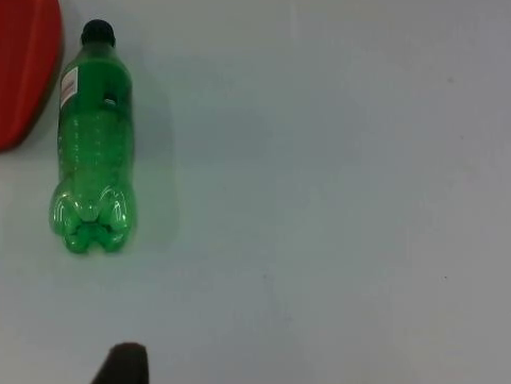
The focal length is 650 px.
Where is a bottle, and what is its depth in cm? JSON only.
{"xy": [92, 210], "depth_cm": 44.8}
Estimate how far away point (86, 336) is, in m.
0.437
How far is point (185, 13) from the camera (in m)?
0.671
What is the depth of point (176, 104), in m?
0.583
